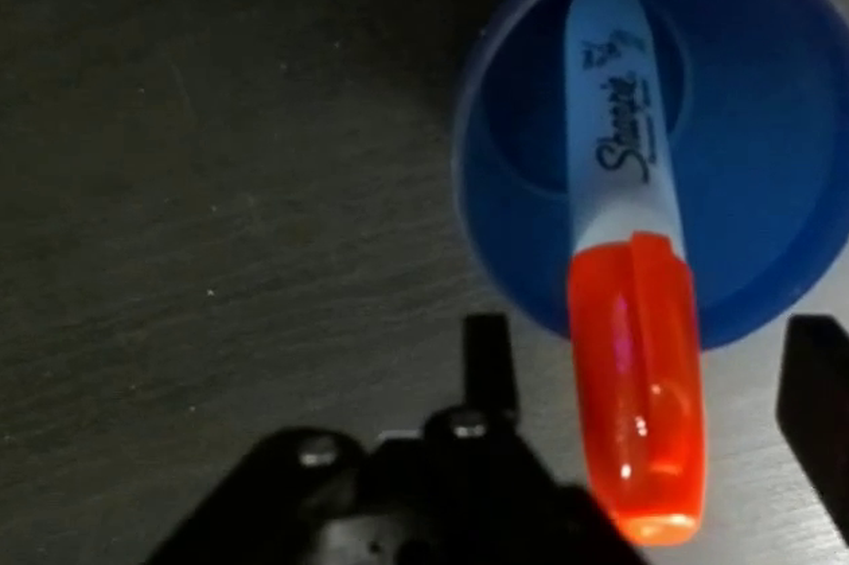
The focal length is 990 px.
### Seen from the camera, does reaching the red-orange cap seen at (633, 289) from its left put the hand between the blue cup and the red-orange cap seen at (633, 289)?
no

### To crop away whatever lies beyond the blue cup, on the side opposite the red-orange cap seen at (633, 289), which edge of the image would you trim, left or right?
right

